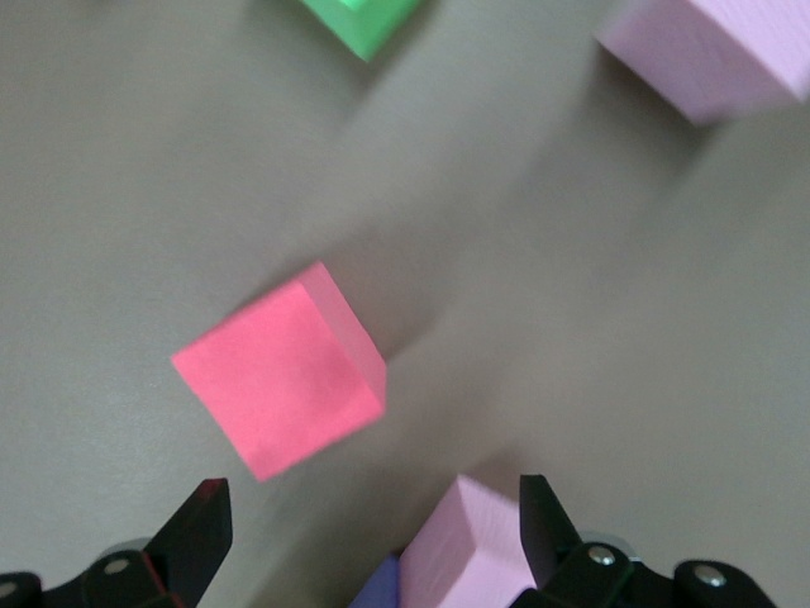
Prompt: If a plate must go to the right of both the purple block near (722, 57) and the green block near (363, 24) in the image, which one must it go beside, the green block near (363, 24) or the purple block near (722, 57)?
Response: the purple block

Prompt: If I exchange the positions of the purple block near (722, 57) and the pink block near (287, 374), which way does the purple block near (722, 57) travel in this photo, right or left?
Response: left

